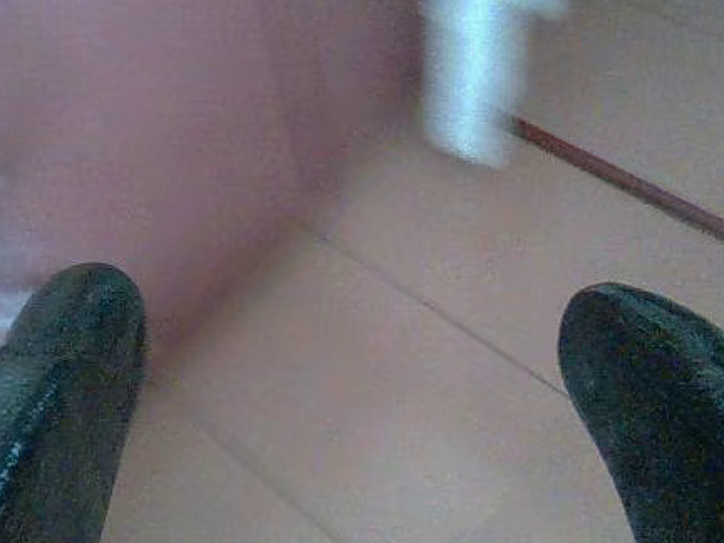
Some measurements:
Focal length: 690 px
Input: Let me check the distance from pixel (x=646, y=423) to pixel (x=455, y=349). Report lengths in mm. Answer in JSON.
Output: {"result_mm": 698}
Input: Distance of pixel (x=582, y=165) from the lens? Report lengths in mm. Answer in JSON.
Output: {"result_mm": 816}
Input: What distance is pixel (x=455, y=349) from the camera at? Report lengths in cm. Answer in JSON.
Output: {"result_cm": 77.4}
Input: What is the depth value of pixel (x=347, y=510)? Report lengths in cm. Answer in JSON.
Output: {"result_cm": 73.1}
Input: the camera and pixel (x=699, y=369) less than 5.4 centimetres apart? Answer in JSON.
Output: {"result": false}
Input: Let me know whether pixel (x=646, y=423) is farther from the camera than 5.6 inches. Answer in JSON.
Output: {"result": false}
